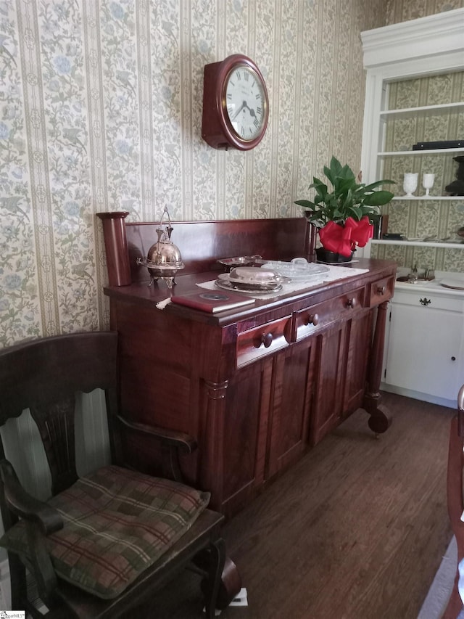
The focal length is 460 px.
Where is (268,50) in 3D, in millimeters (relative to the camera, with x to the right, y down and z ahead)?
(166, -1175, 2088)

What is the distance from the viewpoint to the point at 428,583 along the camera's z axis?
152 cm

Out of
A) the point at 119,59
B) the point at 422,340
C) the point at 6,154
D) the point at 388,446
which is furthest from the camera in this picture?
the point at 422,340

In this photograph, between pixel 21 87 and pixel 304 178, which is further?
pixel 304 178

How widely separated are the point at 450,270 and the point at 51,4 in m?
2.65

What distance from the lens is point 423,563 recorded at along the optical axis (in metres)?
1.61

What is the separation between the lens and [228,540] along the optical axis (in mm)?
1697

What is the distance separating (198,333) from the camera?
1258mm

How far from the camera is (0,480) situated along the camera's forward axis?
1090mm

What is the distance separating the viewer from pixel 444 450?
2336 millimetres

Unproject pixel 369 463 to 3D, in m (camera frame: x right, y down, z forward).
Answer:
(0.66, 0.73, 2.20)

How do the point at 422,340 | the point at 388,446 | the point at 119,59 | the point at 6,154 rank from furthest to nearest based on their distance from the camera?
the point at 422,340
the point at 388,446
the point at 119,59
the point at 6,154

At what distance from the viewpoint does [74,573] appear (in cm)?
100

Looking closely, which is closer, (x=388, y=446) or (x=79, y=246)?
(x=79, y=246)

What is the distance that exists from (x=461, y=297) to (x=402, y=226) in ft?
2.45

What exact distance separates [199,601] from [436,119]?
2.95m

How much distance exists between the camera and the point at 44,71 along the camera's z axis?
1280mm

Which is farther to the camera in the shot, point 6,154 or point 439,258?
point 439,258

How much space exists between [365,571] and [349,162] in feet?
7.46

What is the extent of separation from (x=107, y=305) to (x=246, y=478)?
737 millimetres

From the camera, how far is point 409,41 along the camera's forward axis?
2713 millimetres

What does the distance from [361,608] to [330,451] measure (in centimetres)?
90

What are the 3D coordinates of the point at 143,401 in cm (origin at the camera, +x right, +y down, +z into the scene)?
(-28, 29, 146)
